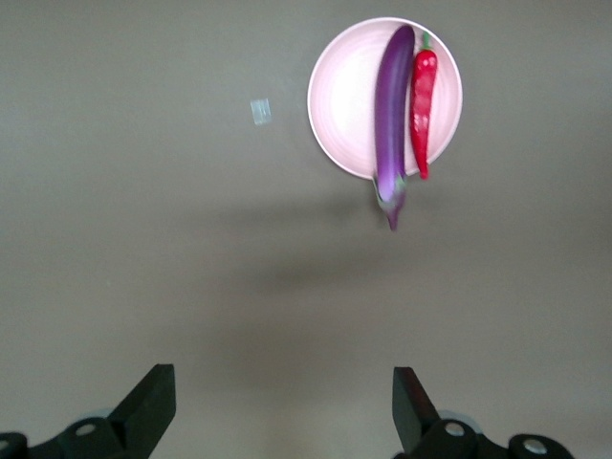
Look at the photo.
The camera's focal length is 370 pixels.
the spot at (544,295) camera range (millimetres) = 560
closer: the spot at (539,322) or the spot at (552,93) = spot at (552,93)
depth reading for the spot at (401,350) (millimetres) = 585
